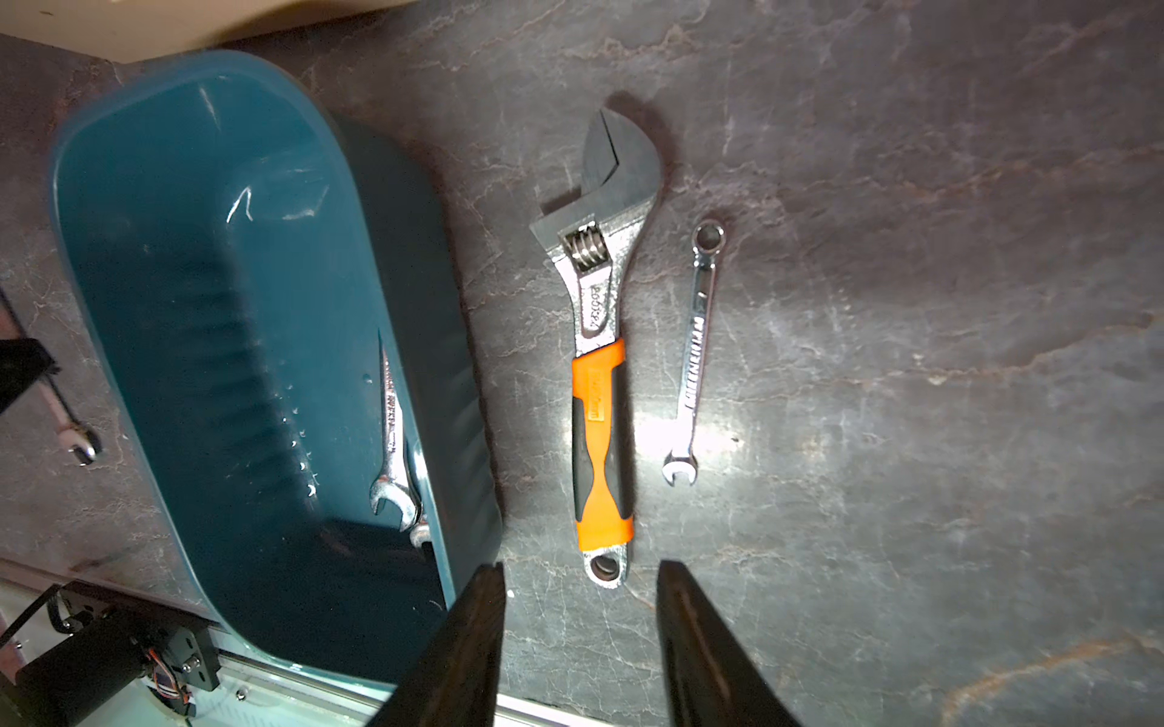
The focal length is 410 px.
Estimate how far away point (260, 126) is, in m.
0.176
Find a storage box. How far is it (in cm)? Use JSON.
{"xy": [190, 265], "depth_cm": 21.1}
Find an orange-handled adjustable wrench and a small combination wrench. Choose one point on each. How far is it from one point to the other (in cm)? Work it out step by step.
Orange-handled adjustable wrench: at (598, 409), depth ~ 18.0 cm
Small combination wrench: at (697, 352), depth ~ 17.4 cm
Difference in the image plane ~ 4.8 cm
Depth difference = 18.0 - 17.4 = 0.6 cm
Distance = sqrt(difference in the image plane**2 + depth difference**2) = sqrt(4.8**2 + 0.6**2) = 4.8 cm
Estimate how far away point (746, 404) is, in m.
0.175
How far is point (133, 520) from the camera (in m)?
0.354
